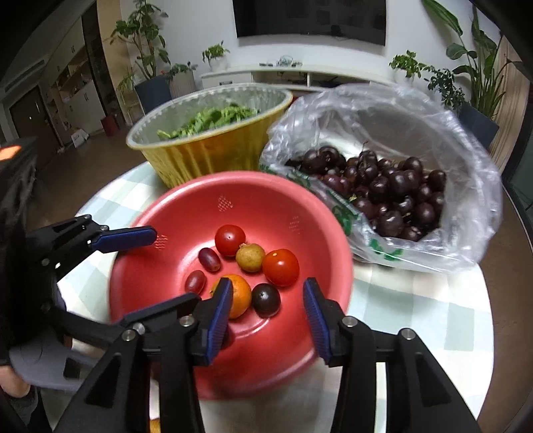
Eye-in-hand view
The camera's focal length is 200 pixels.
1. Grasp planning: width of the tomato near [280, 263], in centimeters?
Looks like 3.0 centimeters.
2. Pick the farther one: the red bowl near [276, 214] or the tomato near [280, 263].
It's the red bowl.
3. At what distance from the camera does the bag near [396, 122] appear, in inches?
Close to 6.8 inches.
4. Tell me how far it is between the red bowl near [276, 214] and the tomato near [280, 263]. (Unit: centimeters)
They're about 5.1 centimeters apart.
